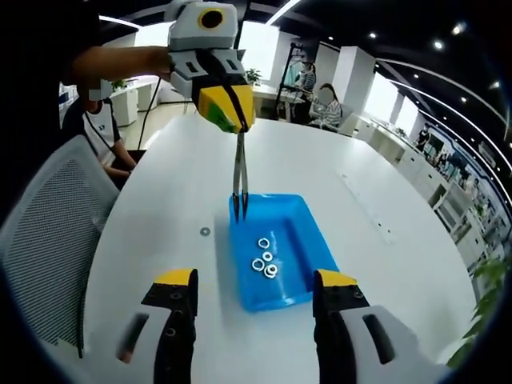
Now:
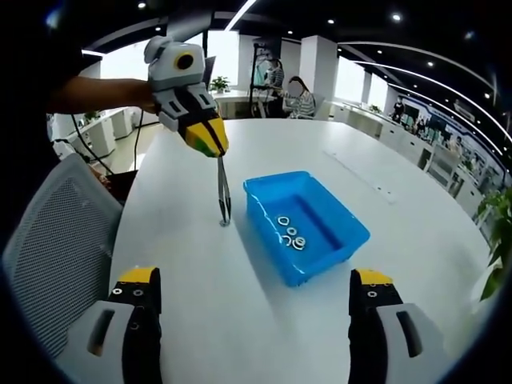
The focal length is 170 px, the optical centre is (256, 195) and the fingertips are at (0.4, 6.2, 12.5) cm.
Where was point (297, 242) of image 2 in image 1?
[269, 269]
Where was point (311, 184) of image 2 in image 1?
[303, 212]
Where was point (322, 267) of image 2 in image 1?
[286, 303]
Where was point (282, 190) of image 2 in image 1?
[272, 211]
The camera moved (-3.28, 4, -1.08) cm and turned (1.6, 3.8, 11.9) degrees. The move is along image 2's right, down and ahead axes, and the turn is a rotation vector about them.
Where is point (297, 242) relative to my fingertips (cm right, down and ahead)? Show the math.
Same point in image 1: (269, 269)
Lens distortion: too large to triangulate
Estimated depth ≈ 22.9 cm
Right of the camera ≈ 5.7 cm
Down from the camera ≈ 6.5 cm
From the fingertips = (right, down, depth) − fingertips = (5.7, 6.5, 22.9) − (0.4, 6.2, 12.5) = (5.3, 0.3, 10.4) cm
Would closing now pinch that exact spot? no
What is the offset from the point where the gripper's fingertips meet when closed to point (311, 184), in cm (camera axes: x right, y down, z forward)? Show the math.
Same point in image 1: (303, 212)
Lens distortion: small
With the camera's turn undone = (303, 212) rotated by (-1.6, -3.8, -11.9) degrees = (294, 208)
Parallax in y = 208 − 184 = 24 px
Pixels from centre = 208 − 195 = 13 px
Depth = (focal length × move down − pixels from centre × move ahead) ÷ parallax = (170 × 4 − 13 × (-1.08)) ÷ 24 = (680 − (-14.04)) ÷ 24 = 694.04 ÷ 24 = 28.9 cm
Right of the camera ≈ 9.7 cm
Down from the camera ≈ -2.0 cm
From the fingertips = (right, down, depth) − fingertips = (9.7, -2.0, 28.9) − (0.4, 6.2, 12.5) = (9.3, -8.2, 16.4) cm
Would closing now pinch that exact spot? no
